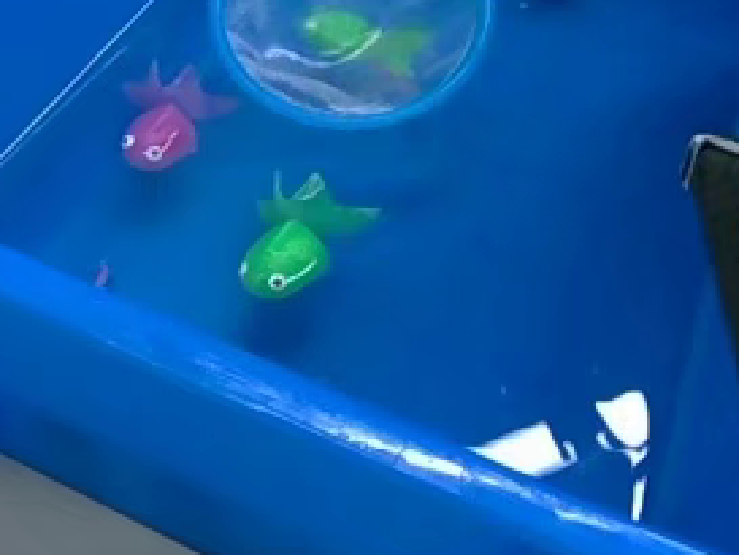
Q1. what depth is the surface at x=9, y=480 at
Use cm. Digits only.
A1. 23

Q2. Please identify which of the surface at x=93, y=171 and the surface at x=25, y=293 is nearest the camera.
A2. surface at x=25, y=293

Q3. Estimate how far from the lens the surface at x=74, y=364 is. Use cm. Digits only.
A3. 17

